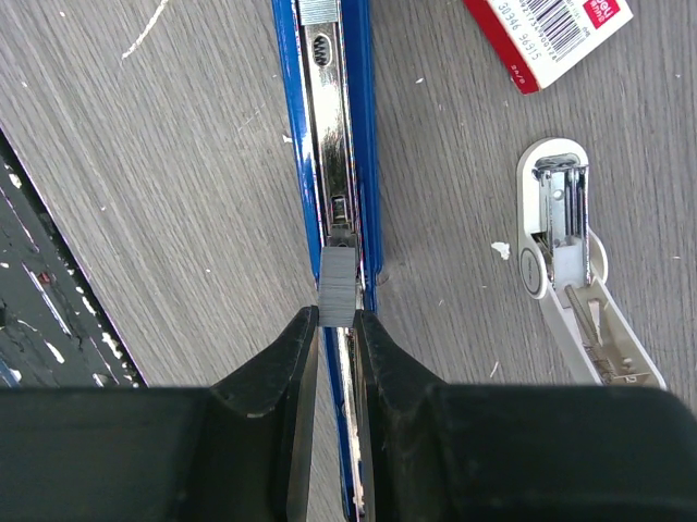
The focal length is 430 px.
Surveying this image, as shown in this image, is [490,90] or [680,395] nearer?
[490,90]

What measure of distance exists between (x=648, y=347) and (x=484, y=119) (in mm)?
145

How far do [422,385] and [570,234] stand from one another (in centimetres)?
13.0

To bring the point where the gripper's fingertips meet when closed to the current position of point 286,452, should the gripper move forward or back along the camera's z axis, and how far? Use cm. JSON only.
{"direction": "back", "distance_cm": 8.7}

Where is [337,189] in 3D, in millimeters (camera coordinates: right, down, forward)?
(-2, -28, 155)

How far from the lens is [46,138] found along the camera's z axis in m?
0.180

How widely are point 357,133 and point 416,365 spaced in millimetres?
108

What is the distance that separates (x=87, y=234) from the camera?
0.194 meters

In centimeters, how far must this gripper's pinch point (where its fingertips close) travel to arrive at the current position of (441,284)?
7.3

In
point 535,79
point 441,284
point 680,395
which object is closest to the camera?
point 535,79

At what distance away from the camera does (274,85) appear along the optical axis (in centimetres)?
17.2

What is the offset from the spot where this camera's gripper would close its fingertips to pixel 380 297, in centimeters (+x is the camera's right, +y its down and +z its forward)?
(2.0, -0.3, 5.5)

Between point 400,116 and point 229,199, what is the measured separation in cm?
8.1

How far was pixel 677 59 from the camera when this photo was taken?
6.60 inches

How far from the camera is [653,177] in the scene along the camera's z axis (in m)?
0.184

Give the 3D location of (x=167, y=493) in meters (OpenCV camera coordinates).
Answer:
(-0.012, 0.016, 0.030)

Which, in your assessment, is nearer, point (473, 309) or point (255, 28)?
point (255, 28)

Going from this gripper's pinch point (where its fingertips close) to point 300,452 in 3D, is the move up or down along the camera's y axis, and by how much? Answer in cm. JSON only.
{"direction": "down", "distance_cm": 1.7}

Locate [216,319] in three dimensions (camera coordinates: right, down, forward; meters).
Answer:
(-0.062, 0.026, 0.209)

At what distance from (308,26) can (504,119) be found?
0.088m

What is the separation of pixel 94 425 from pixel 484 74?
0.592 ft

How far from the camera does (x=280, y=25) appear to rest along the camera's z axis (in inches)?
6.10

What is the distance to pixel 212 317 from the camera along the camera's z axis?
0.686 feet

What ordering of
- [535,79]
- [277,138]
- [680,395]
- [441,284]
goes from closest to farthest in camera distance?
1. [535,79]
2. [277,138]
3. [441,284]
4. [680,395]

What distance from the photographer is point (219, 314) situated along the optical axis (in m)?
0.209

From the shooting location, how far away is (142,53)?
0.168 metres

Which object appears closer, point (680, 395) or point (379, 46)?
point (379, 46)
